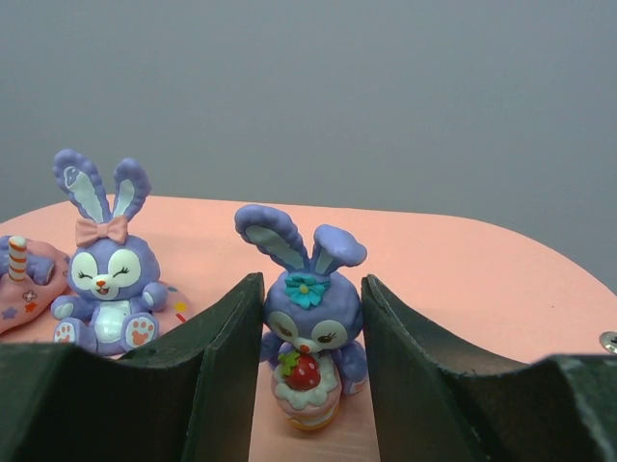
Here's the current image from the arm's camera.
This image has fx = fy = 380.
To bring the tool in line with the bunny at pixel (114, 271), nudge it left.
